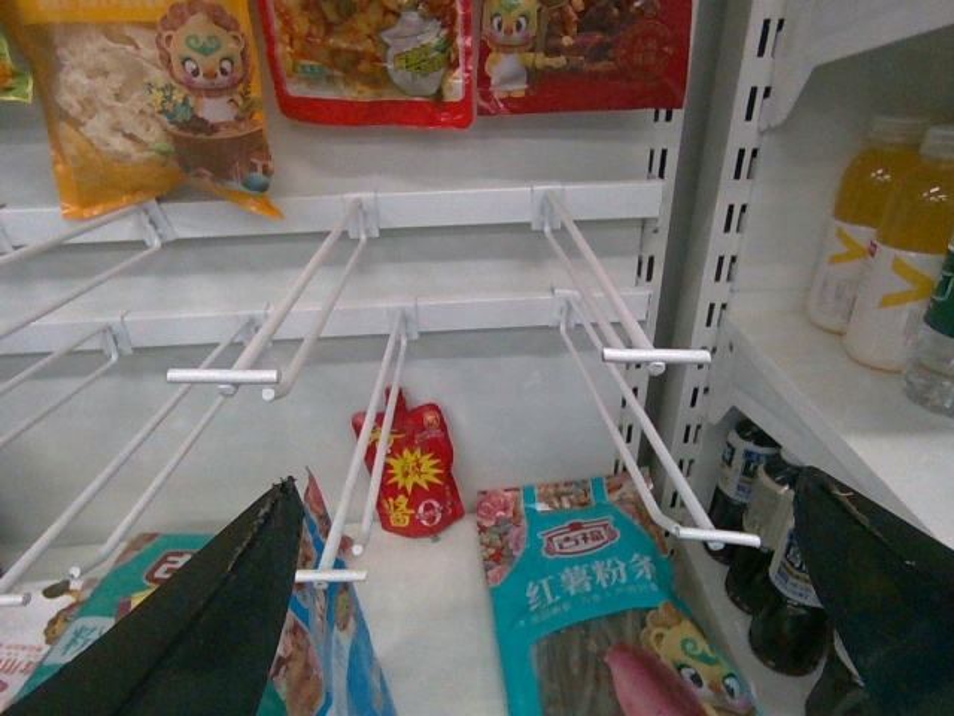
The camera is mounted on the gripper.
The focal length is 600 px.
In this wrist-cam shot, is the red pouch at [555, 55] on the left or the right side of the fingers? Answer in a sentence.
That's right.
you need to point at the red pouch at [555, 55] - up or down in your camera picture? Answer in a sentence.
The answer is up.
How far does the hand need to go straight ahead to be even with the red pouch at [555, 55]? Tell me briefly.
Roughly 0.402 m.
